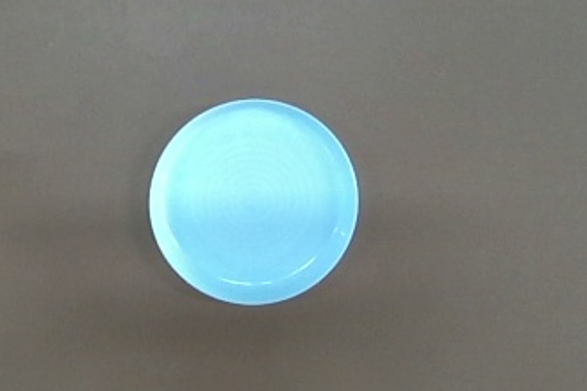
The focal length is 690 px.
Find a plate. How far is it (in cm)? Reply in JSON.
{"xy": [254, 193], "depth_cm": 62.3}
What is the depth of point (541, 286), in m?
0.64
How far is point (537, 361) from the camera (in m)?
0.66
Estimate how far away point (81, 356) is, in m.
0.66
